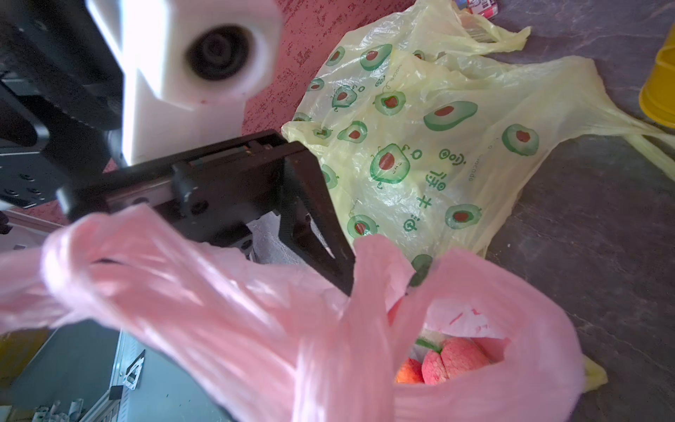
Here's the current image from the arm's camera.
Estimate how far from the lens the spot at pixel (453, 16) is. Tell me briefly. That's 367 mm.
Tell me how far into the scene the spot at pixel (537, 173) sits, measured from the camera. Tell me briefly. 291 mm or so.
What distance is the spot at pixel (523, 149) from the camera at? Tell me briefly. The depth is 269 mm.
